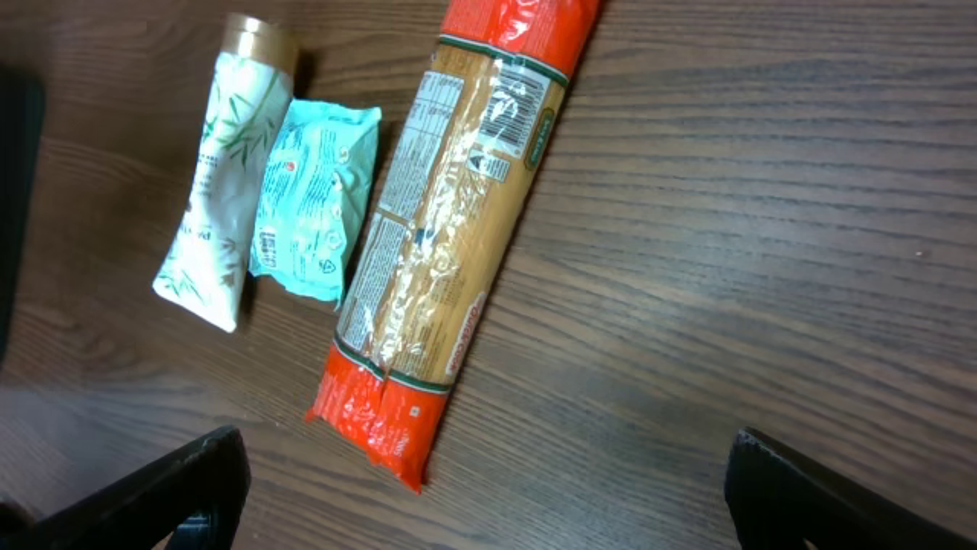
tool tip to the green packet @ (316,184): 26.2 cm.
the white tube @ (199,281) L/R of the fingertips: Left.
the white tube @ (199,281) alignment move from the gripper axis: Left 20.7 cm, down 8.2 cm.
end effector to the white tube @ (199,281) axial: 24.6 cm.
